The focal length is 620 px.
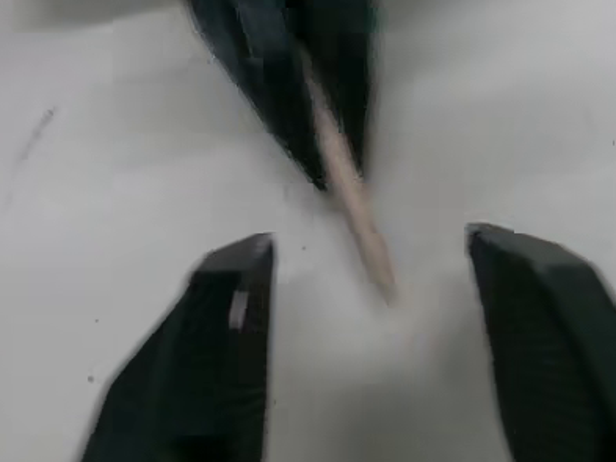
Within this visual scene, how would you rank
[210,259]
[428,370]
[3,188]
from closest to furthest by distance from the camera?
[210,259] < [428,370] < [3,188]

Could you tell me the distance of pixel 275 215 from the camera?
129mm

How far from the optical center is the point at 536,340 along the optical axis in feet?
0.245

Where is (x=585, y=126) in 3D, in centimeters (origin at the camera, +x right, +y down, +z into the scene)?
(6.3, -2.4, 13.7)

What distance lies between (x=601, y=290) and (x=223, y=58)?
7.2 cm

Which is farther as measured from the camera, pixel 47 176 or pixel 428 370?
pixel 47 176

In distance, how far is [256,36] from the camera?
106 mm

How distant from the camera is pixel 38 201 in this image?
13.6 cm

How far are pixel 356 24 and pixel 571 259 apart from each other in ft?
0.187

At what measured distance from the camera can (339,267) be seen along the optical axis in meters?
0.123

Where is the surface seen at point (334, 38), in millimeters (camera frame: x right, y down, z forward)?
(5, -35, 109)

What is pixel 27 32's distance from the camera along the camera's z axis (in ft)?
0.496

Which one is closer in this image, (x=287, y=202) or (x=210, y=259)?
(x=210, y=259)

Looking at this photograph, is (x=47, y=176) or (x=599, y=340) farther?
(x=47, y=176)

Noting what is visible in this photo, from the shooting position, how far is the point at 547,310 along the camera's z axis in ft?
0.233

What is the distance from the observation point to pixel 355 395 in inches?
4.18

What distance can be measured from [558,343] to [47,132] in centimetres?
12.0

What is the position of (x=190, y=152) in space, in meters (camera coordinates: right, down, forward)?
(-0.026, -0.017, 0.135)

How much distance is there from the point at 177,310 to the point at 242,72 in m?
0.051

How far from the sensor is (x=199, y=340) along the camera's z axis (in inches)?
2.75

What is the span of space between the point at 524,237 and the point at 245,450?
0.051 metres

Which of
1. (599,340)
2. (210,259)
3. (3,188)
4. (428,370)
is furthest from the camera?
(3,188)

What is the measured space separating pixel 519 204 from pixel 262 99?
0.059 m
